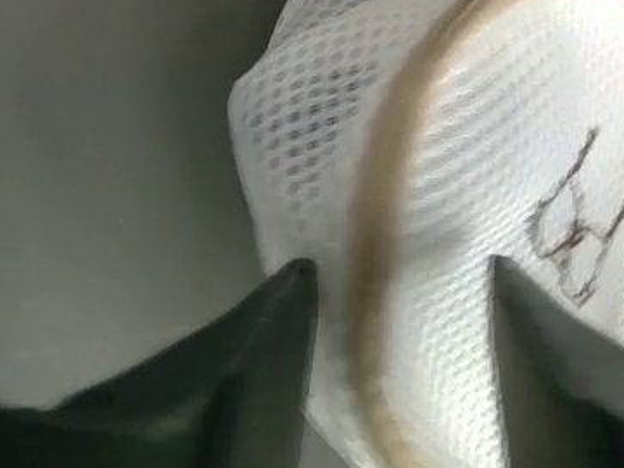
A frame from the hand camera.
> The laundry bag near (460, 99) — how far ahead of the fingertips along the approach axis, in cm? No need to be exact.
3
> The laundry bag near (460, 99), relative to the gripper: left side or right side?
right
